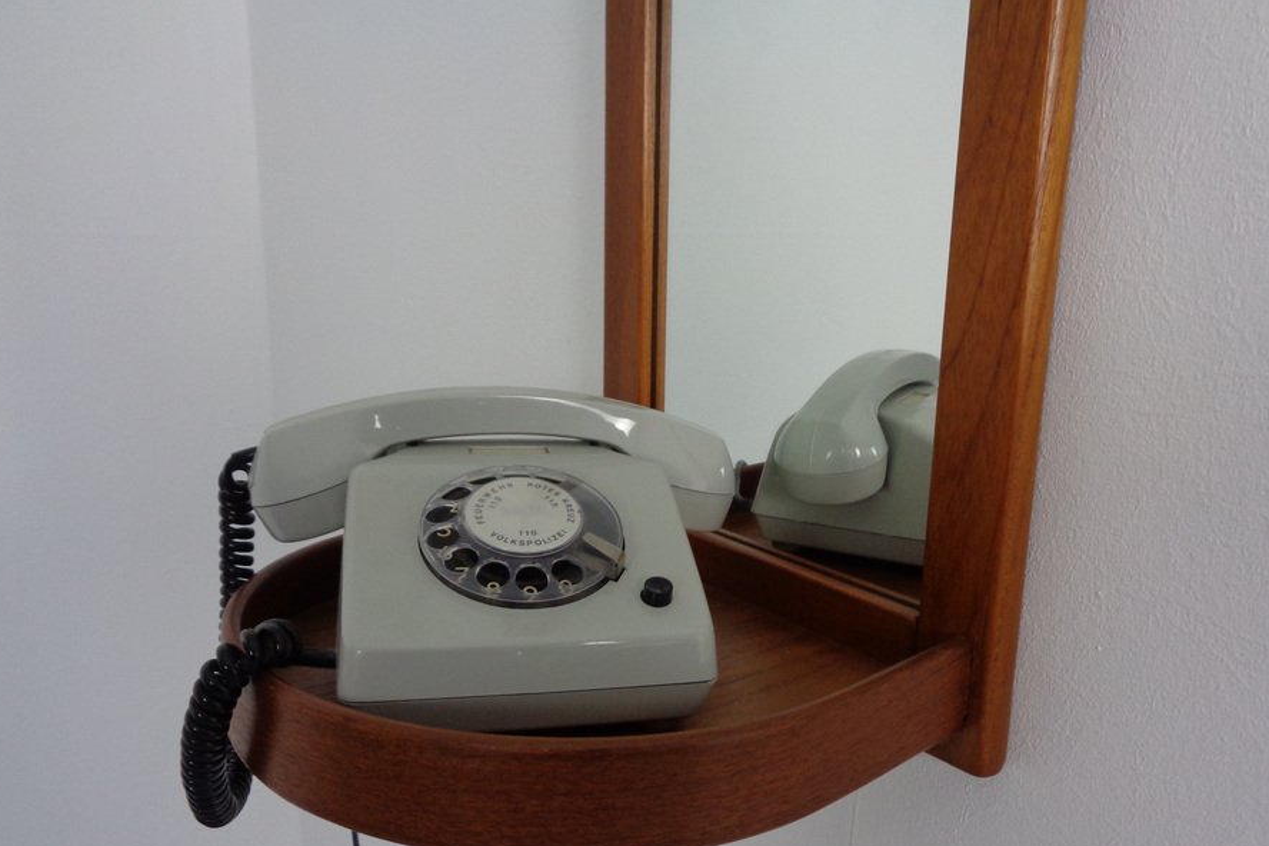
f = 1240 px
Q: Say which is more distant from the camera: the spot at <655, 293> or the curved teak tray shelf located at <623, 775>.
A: the spot at <655, 293>
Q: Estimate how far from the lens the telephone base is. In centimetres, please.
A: 50.1cm
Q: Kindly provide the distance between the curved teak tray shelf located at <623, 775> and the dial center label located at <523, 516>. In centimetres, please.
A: 13.9cm
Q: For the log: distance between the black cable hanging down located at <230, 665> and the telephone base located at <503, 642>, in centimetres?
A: 11.9cm
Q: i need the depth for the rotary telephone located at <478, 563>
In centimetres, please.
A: 53.9cm
